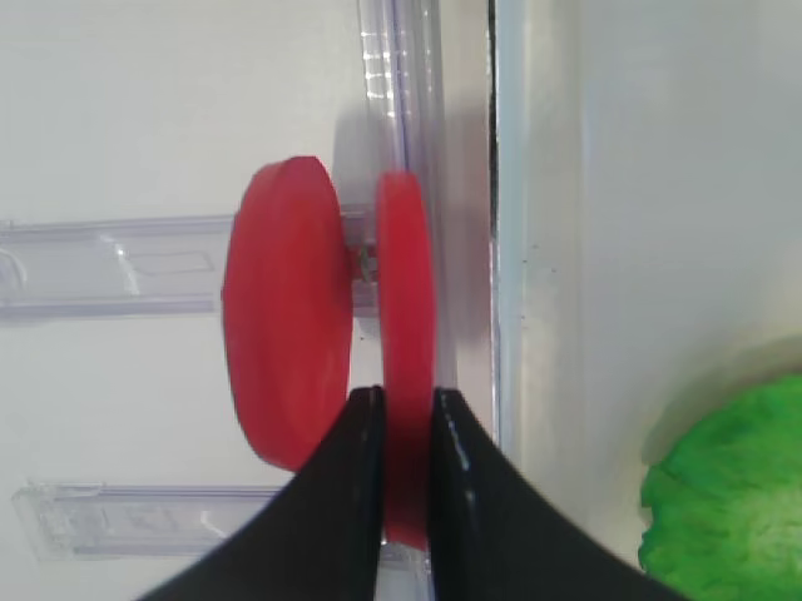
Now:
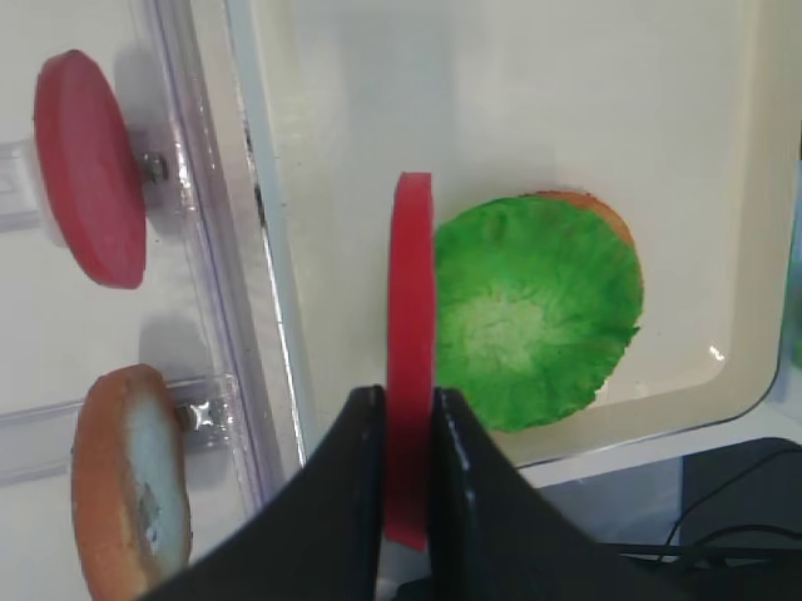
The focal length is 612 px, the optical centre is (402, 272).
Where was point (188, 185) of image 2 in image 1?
hidden
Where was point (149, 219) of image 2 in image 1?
[357, 319]
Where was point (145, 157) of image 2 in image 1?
[360, 251]
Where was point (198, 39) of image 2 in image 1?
[445, 103]
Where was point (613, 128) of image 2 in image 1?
out of view
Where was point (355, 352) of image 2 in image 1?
[582, 498]
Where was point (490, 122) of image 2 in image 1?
out of view
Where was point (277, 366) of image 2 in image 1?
hidden
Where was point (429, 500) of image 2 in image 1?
on the gripper
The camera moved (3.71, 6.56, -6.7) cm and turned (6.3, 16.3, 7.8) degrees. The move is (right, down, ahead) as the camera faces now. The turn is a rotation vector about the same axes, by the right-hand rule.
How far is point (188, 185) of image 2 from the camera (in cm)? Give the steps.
Match in image 1: hidden, so can't triangulate
Estimated depth ≈ 26.1 cm
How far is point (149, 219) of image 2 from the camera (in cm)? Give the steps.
Match in image 1: (357, 319)
Lens distortion: small
With the camera's turn undone = (357, 319) rotated by (-6.3, -16.3, -7.8) degrees = (184, 412)
Disparity in y = 412 - 219 = 193 px
Pixels from centre = 412 - 272 = 140 px
Depth = (focal length * move down - pixels from centre * move ahead) / disparity = (612 * 6.56 - 140 * (-6.7)) / 193 = (4014.72 - (-938)) / 193 = 4952.72 / 193 = 25.7 cm
